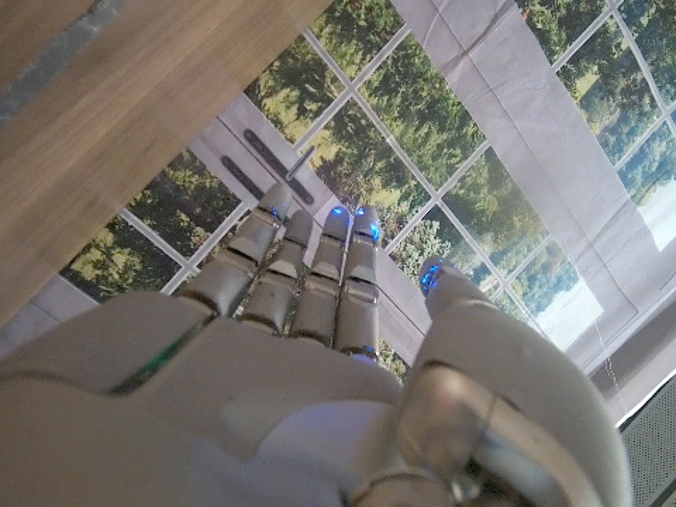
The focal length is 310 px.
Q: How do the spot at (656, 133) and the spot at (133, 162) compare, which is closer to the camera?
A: The spot at (133, 162).
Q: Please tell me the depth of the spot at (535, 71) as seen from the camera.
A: 0.478 metres.
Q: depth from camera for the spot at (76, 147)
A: 0.250 metres.
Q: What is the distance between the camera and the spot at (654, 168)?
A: 0.525 metres.
